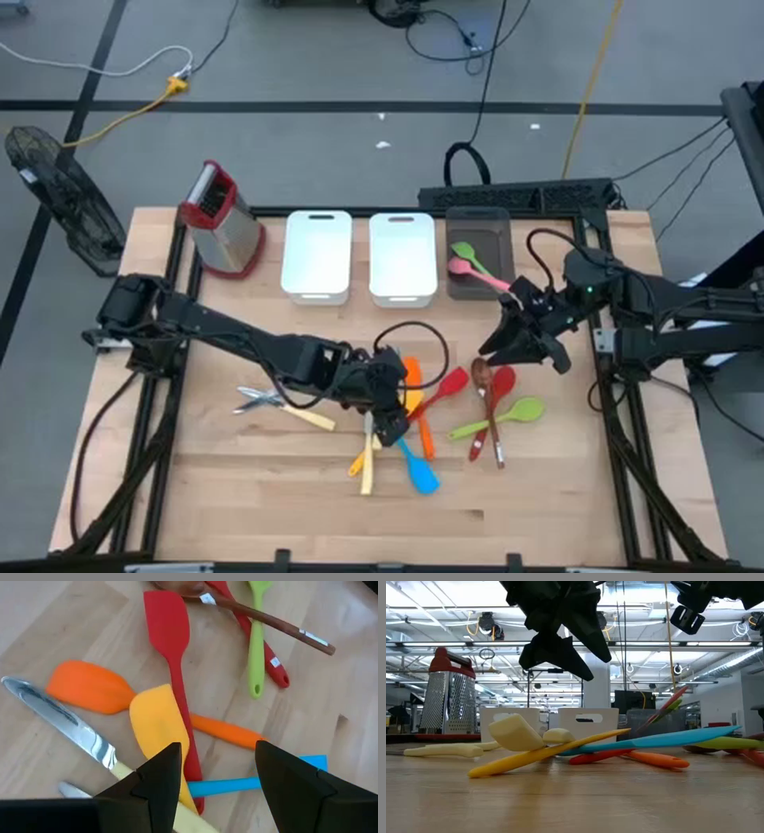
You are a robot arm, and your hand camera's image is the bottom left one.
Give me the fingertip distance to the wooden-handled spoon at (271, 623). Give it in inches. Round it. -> Around 7 inches to the wooden-handled spoon at (271, 623).
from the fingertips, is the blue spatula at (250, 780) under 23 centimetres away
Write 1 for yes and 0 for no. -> 1
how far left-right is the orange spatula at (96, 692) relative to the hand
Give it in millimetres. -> 91 millimetres left, approximately.
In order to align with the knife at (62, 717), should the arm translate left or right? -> Pretty sure it's left.
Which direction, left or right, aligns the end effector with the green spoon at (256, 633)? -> It's right for the green spoon at (256, 633).
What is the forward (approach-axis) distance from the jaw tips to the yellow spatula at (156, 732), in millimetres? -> Around 53 millimetres to go.
